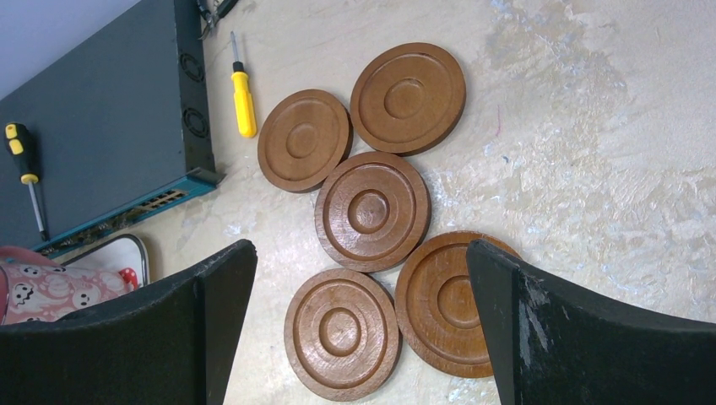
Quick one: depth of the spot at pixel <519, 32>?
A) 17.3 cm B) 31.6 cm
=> B)
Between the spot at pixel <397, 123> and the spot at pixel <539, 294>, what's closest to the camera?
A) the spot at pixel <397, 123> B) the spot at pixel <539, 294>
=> B)
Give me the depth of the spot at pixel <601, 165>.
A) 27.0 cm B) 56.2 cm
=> A)
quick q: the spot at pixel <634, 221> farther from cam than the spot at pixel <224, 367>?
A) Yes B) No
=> A)
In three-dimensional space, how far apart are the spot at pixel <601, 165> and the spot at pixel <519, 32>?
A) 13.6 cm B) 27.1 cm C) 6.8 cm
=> A)
